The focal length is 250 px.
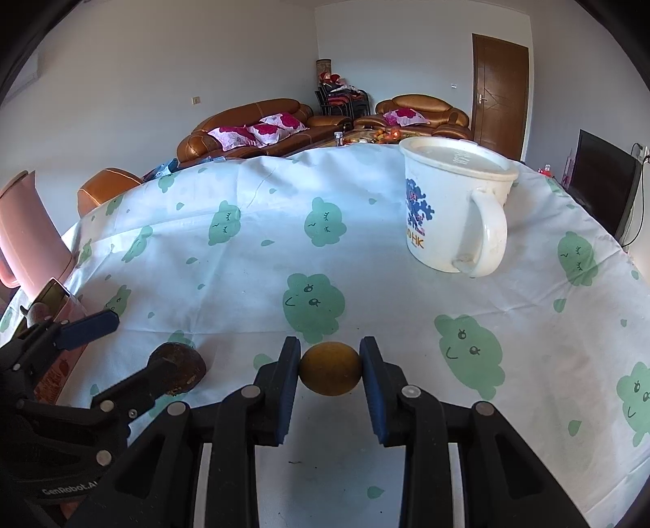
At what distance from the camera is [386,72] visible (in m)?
2.833

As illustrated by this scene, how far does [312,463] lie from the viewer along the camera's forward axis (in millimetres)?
102

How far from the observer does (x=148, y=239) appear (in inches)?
10.93

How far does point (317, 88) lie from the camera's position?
11.066 feet

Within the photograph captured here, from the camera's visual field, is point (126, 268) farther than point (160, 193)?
No

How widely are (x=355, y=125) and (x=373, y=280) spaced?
3.369 metres

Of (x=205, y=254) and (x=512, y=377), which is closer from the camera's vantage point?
(x=512, y=377)

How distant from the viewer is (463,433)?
5.9cm

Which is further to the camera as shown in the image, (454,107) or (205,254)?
(454,107)

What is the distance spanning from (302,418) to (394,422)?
72mm

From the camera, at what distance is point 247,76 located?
231.2 cm

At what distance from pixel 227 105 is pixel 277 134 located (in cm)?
90.7

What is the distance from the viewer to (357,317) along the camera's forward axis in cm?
16.9

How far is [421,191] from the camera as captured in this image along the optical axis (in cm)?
16.4

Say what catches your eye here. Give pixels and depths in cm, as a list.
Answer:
- small yellow-brown fruit (330, 374): 10.3 cm
- tablecloth (244, 260): 22.8 cm

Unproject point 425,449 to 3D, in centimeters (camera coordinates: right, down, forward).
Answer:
(2.5, 4.3, 4.9)

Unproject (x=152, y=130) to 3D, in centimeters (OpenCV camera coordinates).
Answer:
(-176.8, -150.7, 171.0)

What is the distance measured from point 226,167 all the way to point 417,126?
10.444 ft
